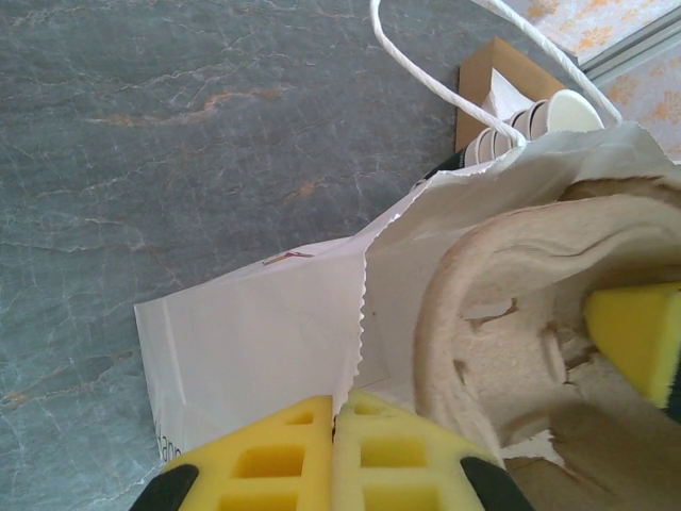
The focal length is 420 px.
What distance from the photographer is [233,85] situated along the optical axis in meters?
0.39

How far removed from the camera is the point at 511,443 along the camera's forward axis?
13.5 cm

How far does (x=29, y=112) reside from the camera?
297 mm

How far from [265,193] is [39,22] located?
0.21m

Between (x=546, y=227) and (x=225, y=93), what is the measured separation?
34.3 cm

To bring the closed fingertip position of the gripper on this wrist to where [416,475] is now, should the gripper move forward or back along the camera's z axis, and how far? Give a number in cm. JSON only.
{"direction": "back", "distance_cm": 3.5}

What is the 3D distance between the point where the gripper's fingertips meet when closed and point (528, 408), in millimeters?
79

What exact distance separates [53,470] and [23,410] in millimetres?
42

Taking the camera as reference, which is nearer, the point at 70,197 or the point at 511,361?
the point at 511,361

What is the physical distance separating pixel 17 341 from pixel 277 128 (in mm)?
267

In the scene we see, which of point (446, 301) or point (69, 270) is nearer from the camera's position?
point (446, 301)

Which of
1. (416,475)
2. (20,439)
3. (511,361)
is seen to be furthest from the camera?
(20,439)

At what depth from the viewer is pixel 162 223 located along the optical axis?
32.8 cm

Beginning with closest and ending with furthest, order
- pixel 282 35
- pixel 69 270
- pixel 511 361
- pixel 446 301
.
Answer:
1. pixel 446 301
2. pixel 511 361
3. pixel 69 270
4. pixel 282 35

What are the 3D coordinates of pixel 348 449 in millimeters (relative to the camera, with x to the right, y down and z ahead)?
(2, 30, 65)

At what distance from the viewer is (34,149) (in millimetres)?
294

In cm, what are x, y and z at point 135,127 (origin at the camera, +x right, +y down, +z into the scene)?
(-16.0, -10.3, 33.3)

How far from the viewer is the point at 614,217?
108 millimetres

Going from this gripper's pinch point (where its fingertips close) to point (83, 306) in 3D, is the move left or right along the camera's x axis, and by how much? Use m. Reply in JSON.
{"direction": "left", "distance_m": 0.177}

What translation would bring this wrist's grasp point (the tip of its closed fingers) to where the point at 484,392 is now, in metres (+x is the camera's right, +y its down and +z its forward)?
(0.047, 0.009, 0.040)

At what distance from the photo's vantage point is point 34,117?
29.8 centimetres

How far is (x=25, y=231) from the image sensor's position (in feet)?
0.92

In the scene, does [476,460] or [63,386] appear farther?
[63,386]

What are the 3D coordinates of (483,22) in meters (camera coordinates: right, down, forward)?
(0.222, -0.350, 0.621)

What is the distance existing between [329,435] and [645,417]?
0.382ft

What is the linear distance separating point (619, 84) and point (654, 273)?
0.82 m

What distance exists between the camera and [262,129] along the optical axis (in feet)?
1.28
